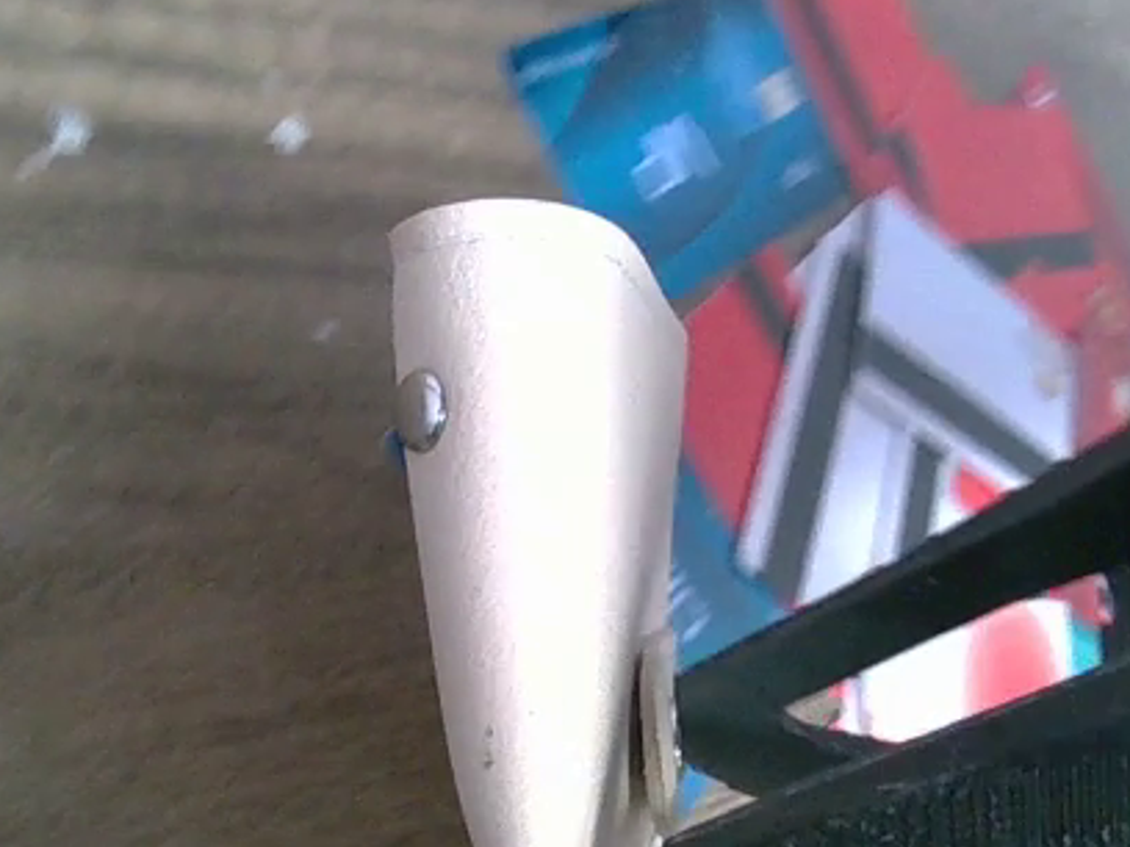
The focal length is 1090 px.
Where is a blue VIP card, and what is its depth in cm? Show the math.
Pixel: (674, 114)
Edges: (623, 12), (746, 257)
Apparent size = sqrt((746 - 623)**2 + (257 - 12)**2) = 274 px
True size ~ 5.3 cm
Depth = focal length * true size / apparent size = 1090 * 5.3 / 274 = 21.1 cm
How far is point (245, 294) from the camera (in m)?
0.155
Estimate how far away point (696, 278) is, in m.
0.213
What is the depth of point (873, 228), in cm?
25.0
